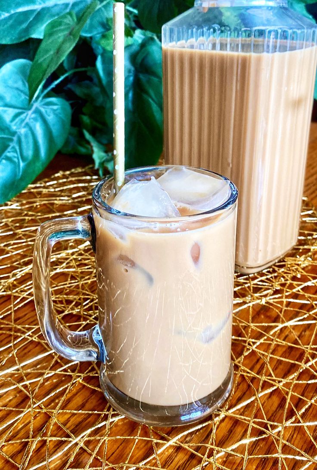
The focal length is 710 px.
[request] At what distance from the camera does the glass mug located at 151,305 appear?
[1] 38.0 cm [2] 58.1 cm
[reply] 1
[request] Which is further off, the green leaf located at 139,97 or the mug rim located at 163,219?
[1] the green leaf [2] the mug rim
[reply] 1
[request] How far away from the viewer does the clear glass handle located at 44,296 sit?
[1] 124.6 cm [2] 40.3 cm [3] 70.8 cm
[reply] 2
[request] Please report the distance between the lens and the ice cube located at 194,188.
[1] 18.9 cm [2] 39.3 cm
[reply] 2
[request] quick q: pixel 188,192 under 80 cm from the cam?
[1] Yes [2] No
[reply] 1
